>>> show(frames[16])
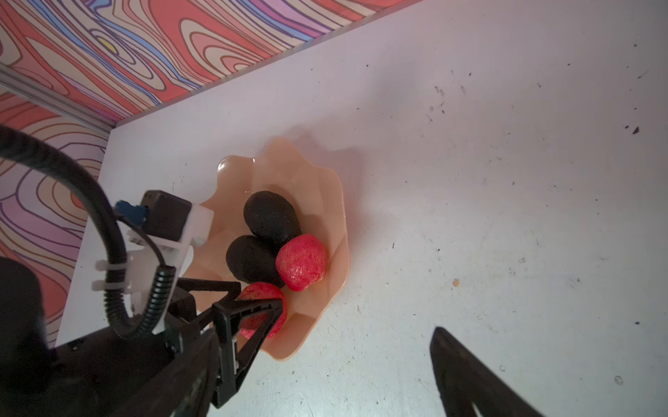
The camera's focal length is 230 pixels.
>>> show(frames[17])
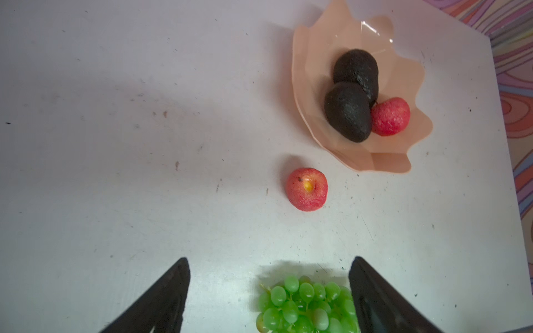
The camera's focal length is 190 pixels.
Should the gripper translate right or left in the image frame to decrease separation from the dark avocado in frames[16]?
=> left
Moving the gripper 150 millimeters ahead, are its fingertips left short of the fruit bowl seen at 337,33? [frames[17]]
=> yep
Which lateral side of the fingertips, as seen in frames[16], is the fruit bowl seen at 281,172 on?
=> left
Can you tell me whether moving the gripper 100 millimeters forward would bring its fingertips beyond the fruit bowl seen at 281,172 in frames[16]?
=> nope
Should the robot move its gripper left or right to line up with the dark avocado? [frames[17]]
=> right
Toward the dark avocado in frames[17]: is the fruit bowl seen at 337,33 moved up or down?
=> down
